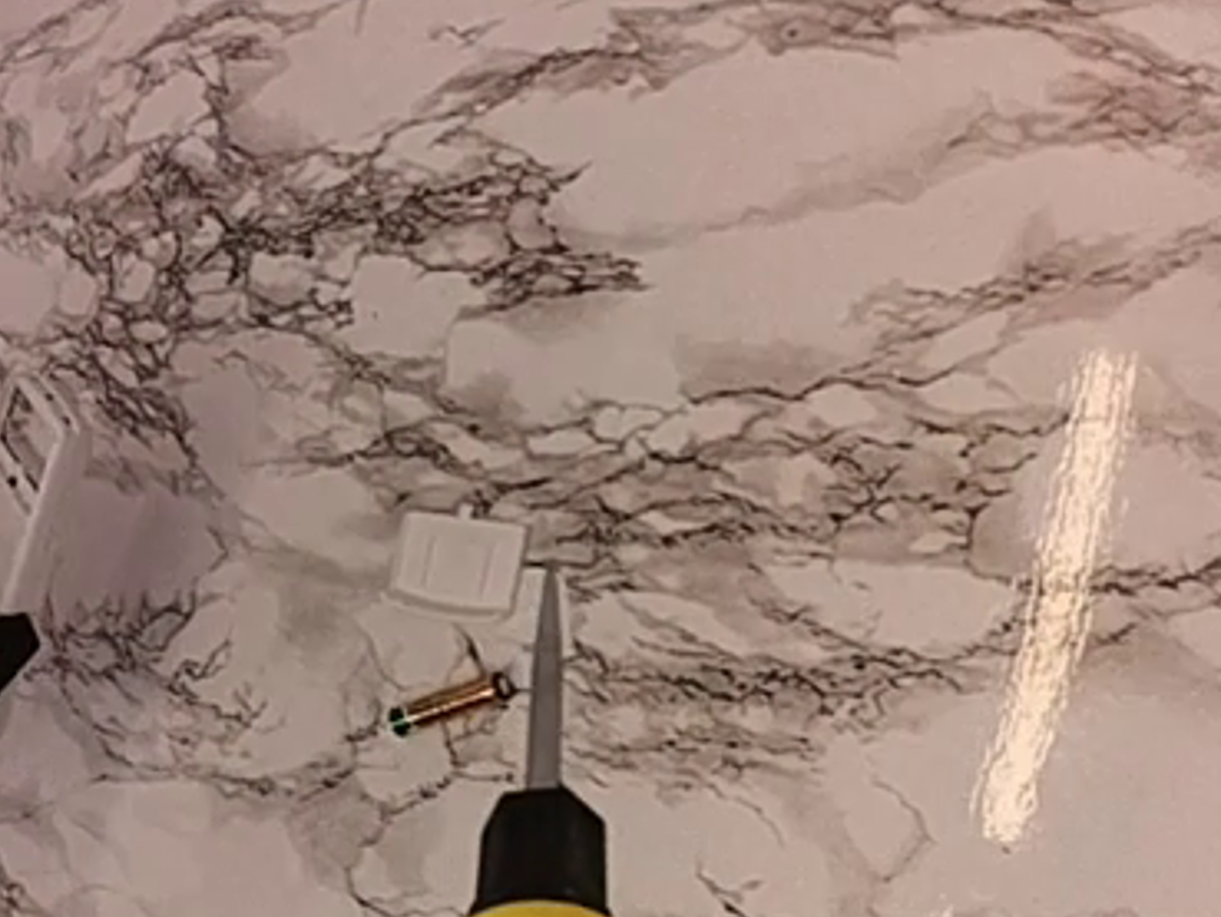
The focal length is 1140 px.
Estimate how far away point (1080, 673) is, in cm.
29.0
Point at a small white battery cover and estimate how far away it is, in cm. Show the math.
Position in the image: (458, 567)
Edges: (448, 615), (467, 517)
Size in the image = sqrt((467 - 448)**2 + (615 - 517)**2) = 100 px
Physical size ~ 3.4 cm
Depth = focal length * physical size / size in the image = 1140 * 3.4 / 100 = 38.8 cm
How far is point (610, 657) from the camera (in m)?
0.359
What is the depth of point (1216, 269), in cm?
29.1
